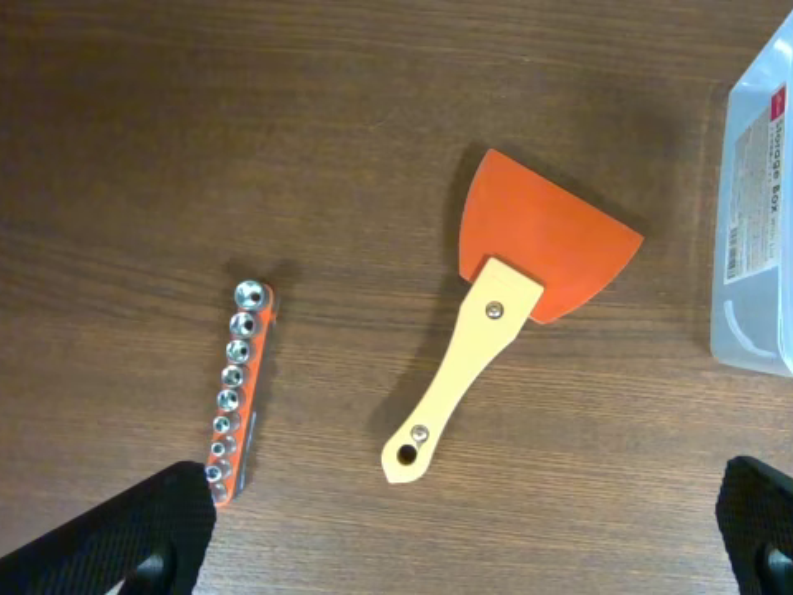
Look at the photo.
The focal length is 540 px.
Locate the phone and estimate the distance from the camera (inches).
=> There isn't a phone in this view.
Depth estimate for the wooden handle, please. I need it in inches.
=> 11.1 inches
